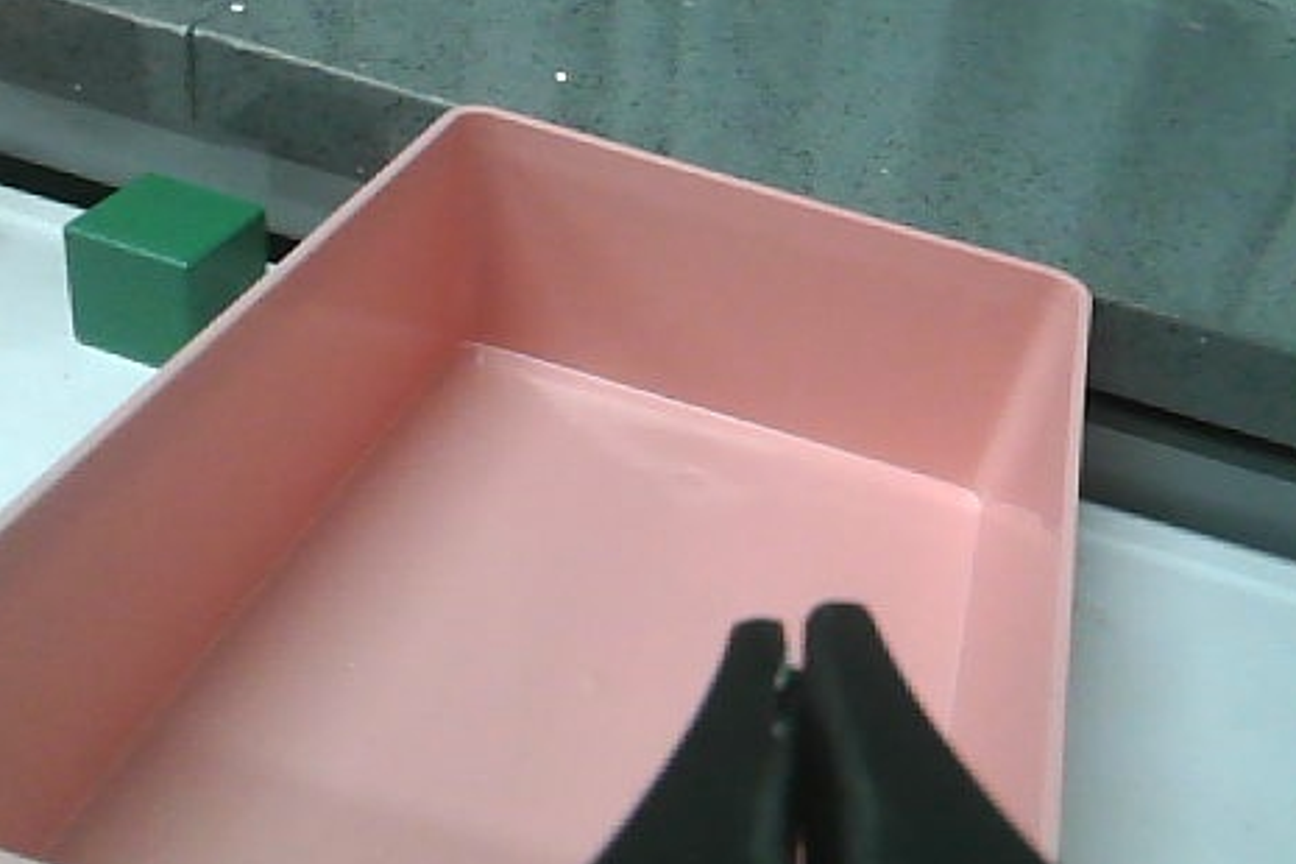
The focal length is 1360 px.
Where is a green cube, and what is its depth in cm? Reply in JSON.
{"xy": [165, 249], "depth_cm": 48.0}
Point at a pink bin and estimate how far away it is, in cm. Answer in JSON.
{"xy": [344, 639], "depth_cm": 41.5}
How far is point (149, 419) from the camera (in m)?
0.346
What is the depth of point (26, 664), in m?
0.320
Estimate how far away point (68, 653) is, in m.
0.335
